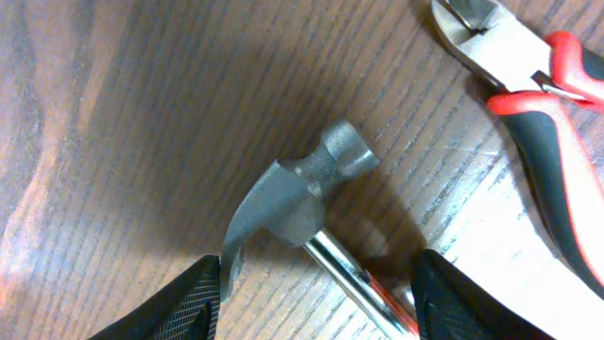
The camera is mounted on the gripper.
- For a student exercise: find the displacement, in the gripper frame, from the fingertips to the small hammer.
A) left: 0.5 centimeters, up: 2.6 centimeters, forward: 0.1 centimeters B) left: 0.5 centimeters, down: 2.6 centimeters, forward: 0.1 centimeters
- A
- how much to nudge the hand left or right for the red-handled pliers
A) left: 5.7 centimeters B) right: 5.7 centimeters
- B
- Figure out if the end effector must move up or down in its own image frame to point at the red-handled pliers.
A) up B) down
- A
